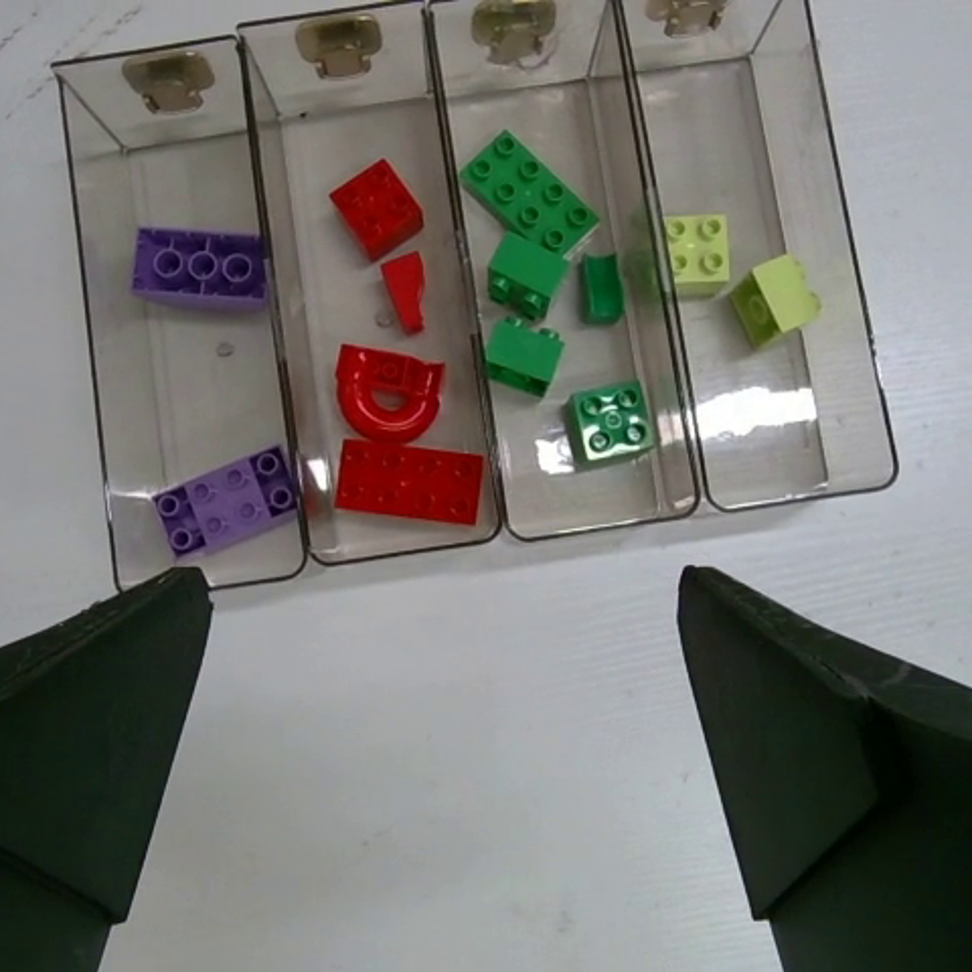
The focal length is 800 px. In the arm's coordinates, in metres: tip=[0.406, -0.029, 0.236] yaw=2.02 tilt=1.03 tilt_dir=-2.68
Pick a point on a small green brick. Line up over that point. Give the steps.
Small green brick: at (505, 177)
Spot straight below the gripper: (465, 597)
Offset right in the image ≈ 0.020 m
Offset up in the image ≈ 0.196 m
Image right, in the arm's axes = (cos(yaw), sin(yaw)) = (cos(2.02), sin(2.02)) = (-0.434, 0.901)
Image up, in the arm's axes = (-sin(yaw), cos(yaw)) = (-0.901, -0.434)
Move = offset right × image right + offset up × image up = 0.020 × (-0.434, 0.901) + 0.196 × (-0.901, -0.434) = (-0.185, -0.067) m
Target = tip + move = (0.406, -0.029) + (-0.185, -0.067) = (0.221, -0.096) m
Distance to move = √((-0.185)² + (-0.067)²) = 0.197 m
Lined up already (within 0.02 m)? 0.197 ≥ 0.02, so no
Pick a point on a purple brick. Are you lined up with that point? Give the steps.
Purple brick: at (185, 268)
Spot straight below the gripper: (465, 597)
Offset right in the image ≈ -0.127 m
Offset up in the image ≈ 0.149 m
Image right, in the arm's axes = (cos(yaw), sin(yaw)) = (cos(2.02), sin(2.02)) = (-0.434, 0.901)
Image up, in the arm's axes = (-sin(yaw), cos(yaw)) = (-0.901, -0.434)
Move = offset right × image right + offset up × image up = -0.127 × (-0.434, 0.901) + 0.149 × (-0.901, -0.434) = (-0.079, -0.179) m
Target = tip + move = (0.406, -0.029) + (-0.079, -0.179) = (0.327, -0.208) m
Distance to move = √((-0.079)² + (-0.179)²) = 0.196 m
Lined up (within 0.02 m)? 0.196 ≥ 0.02, so no
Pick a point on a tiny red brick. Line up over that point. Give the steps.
Tiny red brick: at (377, 207)
Spot straight below the gripper: (465, 597)
Offset right in the image ≈ -0.039 m
Offset up in the image ≈ 0.177 m
Image right, in the arm's axes = (cos(yaw), sin(yaw)) = (cos(2.02), sin(2.02)) = (-0.434, 0.901)
Image up, in the arm's axes = (-sin(yaw), cos(yaw)) = (-0.901, -0.434)
Move = offset right × image right + offset up × image up = -0.039 × (-0.434, 0.901) + 0.177 × (-0.901, -0.434) = (-0.143, -0.112) m
Target = tip + move = (0.406, -0.029) + (-0.143, -0.112) = (0.263, -0.141) m
Distance to move = √((-0.143)² + (-0.112)²) = 0.182 m
Lined up already (within 0.02 m)? 0.182 ≥ 0.02, so no
